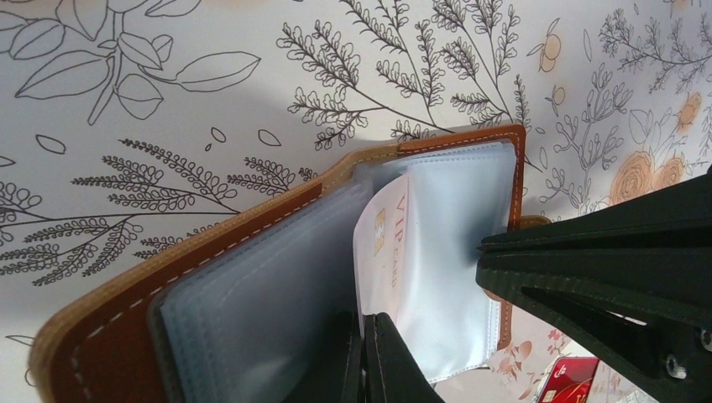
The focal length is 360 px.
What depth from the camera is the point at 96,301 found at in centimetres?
8.0

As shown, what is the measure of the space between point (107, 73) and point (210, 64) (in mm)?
22

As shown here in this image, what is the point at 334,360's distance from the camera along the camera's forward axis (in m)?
0.067

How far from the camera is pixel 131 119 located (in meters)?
0.083

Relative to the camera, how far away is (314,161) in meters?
0.107

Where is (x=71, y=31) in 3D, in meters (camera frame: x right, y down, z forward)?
(-0.059, -0.035, 0.074)

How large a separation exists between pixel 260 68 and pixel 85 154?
1.77 inches

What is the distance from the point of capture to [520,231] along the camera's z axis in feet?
0.429

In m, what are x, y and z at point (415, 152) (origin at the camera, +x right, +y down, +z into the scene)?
(0.019, -0.016, 0.122)

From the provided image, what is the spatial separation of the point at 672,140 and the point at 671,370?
14.7 cm

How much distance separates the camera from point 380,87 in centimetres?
11.0

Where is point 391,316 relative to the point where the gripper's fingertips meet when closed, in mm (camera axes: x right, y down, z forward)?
(10, 4, 27)

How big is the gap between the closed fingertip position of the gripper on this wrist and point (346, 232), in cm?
2.7

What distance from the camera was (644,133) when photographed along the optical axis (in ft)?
0.613

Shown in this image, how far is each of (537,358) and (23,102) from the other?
0.235 m

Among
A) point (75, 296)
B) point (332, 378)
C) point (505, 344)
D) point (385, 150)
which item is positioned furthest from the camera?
point (505, 344)

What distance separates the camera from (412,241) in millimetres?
125

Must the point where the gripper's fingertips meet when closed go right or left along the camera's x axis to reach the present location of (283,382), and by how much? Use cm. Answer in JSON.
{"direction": "left", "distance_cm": 2.1}

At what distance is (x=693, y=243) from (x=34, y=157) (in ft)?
0.562

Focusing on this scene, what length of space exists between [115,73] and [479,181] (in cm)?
11.5

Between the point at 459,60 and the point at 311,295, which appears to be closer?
the point at 311,295

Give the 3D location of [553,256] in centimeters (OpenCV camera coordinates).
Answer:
(6.3, 1.8, 11.7)

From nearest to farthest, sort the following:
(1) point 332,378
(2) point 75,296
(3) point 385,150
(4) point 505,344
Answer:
(1) point 332,378 → (2) point 75,296 → (3) point 385,150 → (4) point 505,344

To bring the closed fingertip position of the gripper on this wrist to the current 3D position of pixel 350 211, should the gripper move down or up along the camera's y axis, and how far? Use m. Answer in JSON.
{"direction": "up", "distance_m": 0.032}

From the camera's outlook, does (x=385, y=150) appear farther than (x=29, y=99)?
Yes

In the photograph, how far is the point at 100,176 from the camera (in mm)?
84

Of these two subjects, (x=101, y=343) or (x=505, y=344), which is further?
(x=505, y=344)
